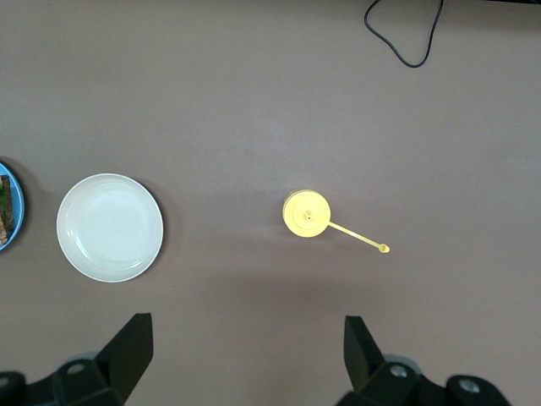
From where the picture was taken, the spot at [421, 322] is about 60 cm away.
The camera sees the spot at [183, 68] at a depth of 59 cm.
Between the spot at [324, 203] and the spot at [357, 206], the nearer to the camera turns out to be the spot at [324, 203].
The depth of the spot at [470, 241] is 59 cm.
From the lens, the spot at [216, 124] is about 59 cm away.
The spot at [155, 278] lies at roughly 61 cm from the camera.
